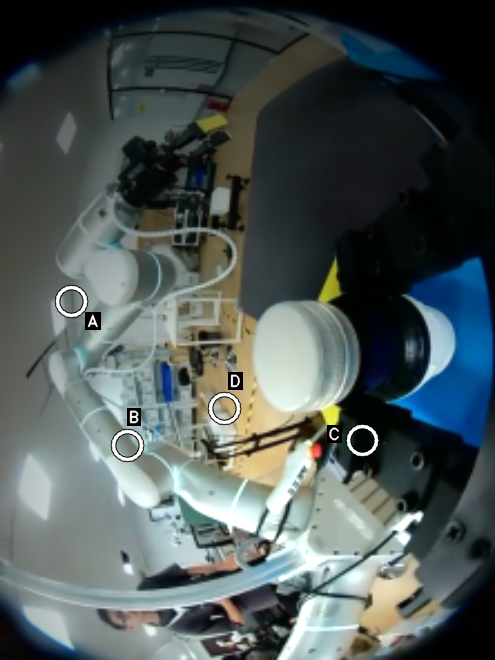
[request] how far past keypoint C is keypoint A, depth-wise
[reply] Approx. 3.10 m.
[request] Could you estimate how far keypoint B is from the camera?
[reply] Approx. 0.40 m.
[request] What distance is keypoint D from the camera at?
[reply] Approx. 2.92 m.
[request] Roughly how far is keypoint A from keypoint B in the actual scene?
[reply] Approx. 4.17 m.
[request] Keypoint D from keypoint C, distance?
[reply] Approx. 3.00 m.
